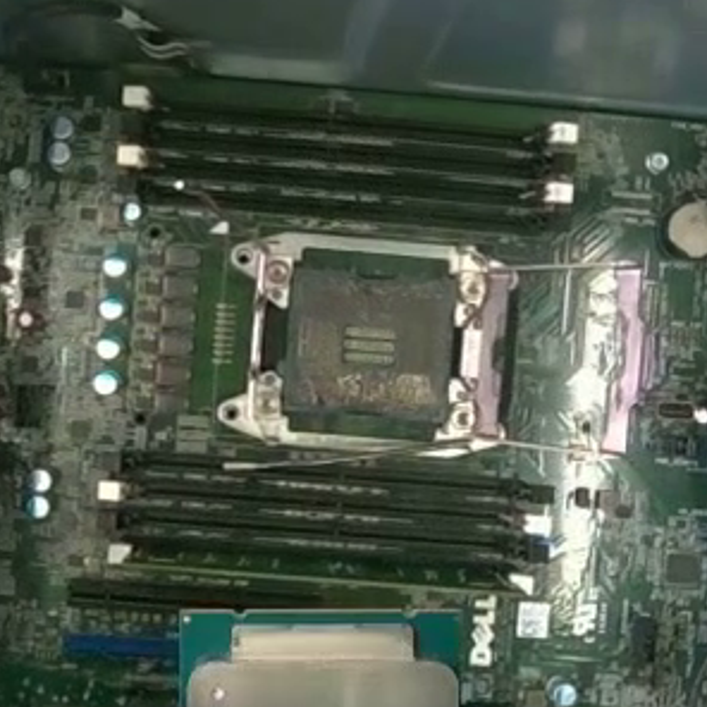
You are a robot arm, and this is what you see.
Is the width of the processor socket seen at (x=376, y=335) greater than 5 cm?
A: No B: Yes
B
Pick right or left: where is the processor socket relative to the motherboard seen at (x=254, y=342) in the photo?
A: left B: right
B
